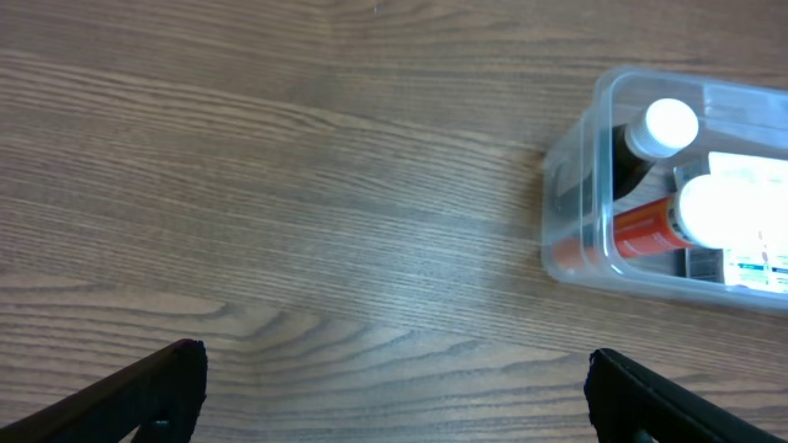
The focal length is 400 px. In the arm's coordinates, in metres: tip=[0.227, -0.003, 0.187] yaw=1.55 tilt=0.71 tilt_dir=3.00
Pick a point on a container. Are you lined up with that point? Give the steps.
Container: pixel (740, 110)
Going straight down, the gripper lands at: (364, 337)
Offset right in the picture ~ 0.239 m
Offset up in the picture ~ 0.147 m
Picture right, in the arm's axes = (cos(yaw), sin(yaw)) = (cos(1.55), sin(1.55)) = (0.021, 1.000)
Picture up, in the arm's axes = (-sin(yaw), cos(yaw)) = (-1.000, 0.021)
Move = offset right * picture right + offset up * picture up = 0.239 * (0.021, 1.000) + 0.147 * (-1.000, 0.021) = (-0.142, 0.242) m
Goal = tip + move = (0.227, -0.003) + (-0.142, 0.242) = (0.085, 0.239) m
Length of the move = sqrt((-0.142)**2 + 0.242**2) = 0.281 m
Lined up (within 0.02 m)? 0.281 >= 0.02, so no
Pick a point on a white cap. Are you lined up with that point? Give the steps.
White cap: pixel (663, 128)
Going straight down, the gripper lands at: (364, 337)
Offset right in the picture ~ 0.153 m
Offset up in the picture ~ 0.112 m
Picture right, in the arm's axes = (cos(yaw), sin(yaw)) = (cos(1.55), sin(1.55)) = (0.021, 1.000)
Picture up, in the arm's axes = (-sin(yaw), cos(yaw)) = (-1.000, 0.021)
Move = offset right * picture right + offset up * picture up = 0.153 * (0.021, 1.000) + 0.112 * (-1.000, 0.021) = (-0.109, 0.155) m
Goal = tip + move = (0.227, -0.003) + (-0.109, 0.155) = (0.118, 0.152) m
Length of the move = sqrt((-0.109)**2 + 0.155**2) = 0.189 m
Lined up (within 0.02 m)? 0.189 >= 0.02, so no
